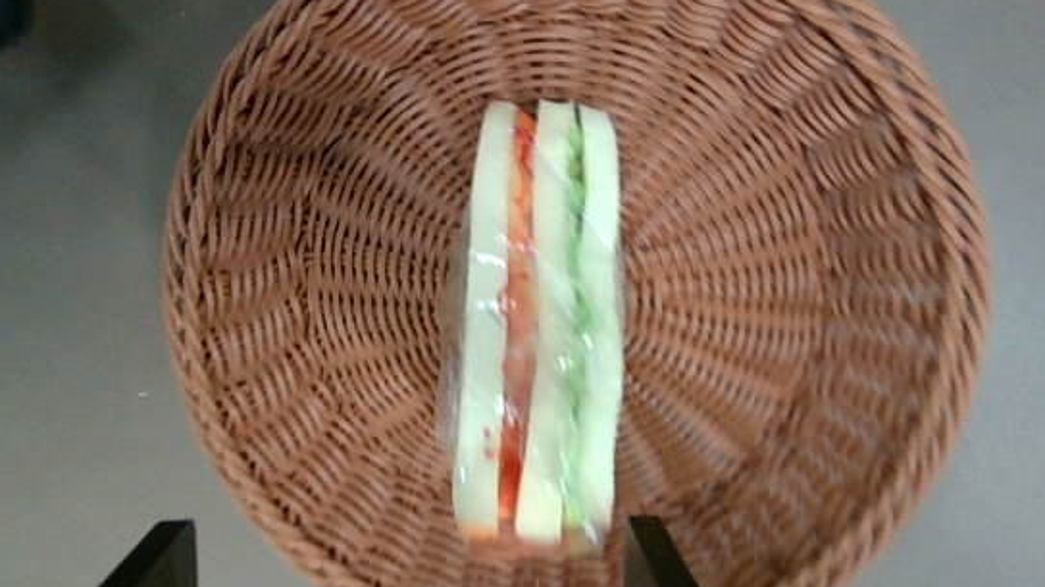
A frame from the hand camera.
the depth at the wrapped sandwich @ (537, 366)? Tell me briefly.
The camera depth at the wrapped sandwich @ (537, 366) is 224 mm.
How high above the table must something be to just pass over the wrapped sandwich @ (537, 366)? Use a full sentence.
The top of the wrapped sandwich @ (537, 366) is 121 mm above the table.
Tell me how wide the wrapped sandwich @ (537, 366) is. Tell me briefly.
The true width of the wrapped sandwich @ (537, 366) is 51 mm.
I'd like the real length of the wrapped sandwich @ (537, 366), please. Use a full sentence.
The actual length of the wrapped sandwich @ (537, 366) is close to 146 mm.
